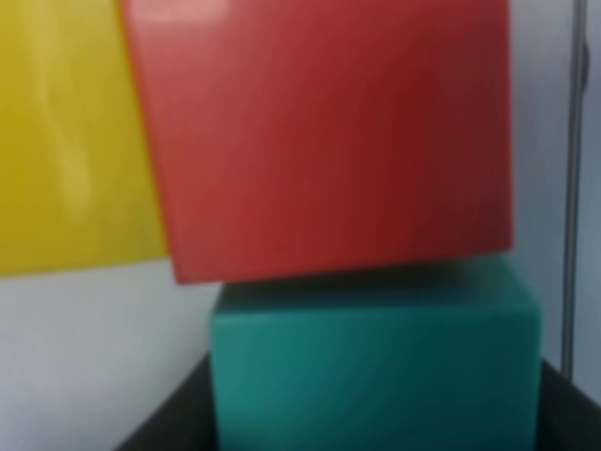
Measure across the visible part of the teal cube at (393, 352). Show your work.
Actual size ≈ 4.5 cm
Endpoints: (210, 352), (540, 352)
Apparent size = 540 - 210 = 330 px
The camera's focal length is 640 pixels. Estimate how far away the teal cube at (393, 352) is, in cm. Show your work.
Distance from the camera = focal length · actual size / apparent size = 640 · 4.5 / 330 = 8.7 cm
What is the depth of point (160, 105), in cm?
7.6
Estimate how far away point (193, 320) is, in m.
0.12
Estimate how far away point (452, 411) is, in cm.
8.9
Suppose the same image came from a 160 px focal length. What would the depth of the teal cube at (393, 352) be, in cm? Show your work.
Distance from the camera = focal length · actual size / apparent size = 160 · 4.5 / 330 = 2.2 cm
